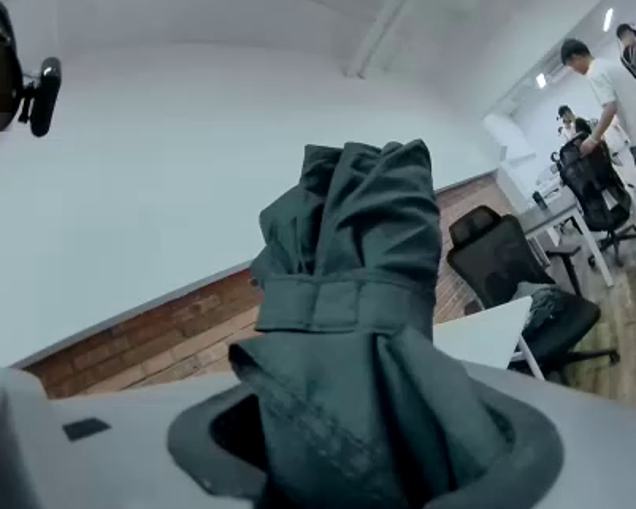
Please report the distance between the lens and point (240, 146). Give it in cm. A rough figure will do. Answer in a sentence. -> The camera sees point (240, 146) at a depth of 107 cm.
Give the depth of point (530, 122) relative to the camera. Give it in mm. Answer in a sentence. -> Measured from the camera, point (530, 122) is 3002 mm away.
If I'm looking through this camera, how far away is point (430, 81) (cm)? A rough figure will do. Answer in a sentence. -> Seen from the camera, point (430, 81) lies at a depth of 265 cm.
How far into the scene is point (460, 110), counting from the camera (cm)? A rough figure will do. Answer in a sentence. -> The camera is separated from point (460, 110) by 255 cm.
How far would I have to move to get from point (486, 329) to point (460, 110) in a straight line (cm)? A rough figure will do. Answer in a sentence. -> The distance from point (486, 329) to point (460, 110) is 319 cm.
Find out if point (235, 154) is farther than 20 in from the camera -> Yes
